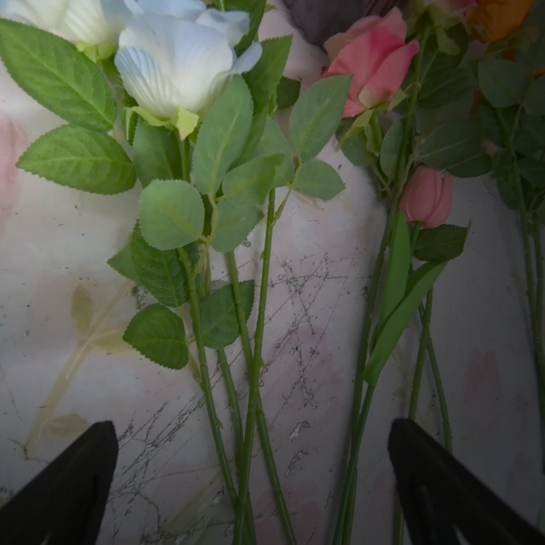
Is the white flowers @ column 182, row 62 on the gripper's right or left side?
Left.
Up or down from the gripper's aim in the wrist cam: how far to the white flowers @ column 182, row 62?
Up: 10.2 centimetres.
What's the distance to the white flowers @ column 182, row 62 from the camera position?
13.7 centimetres.
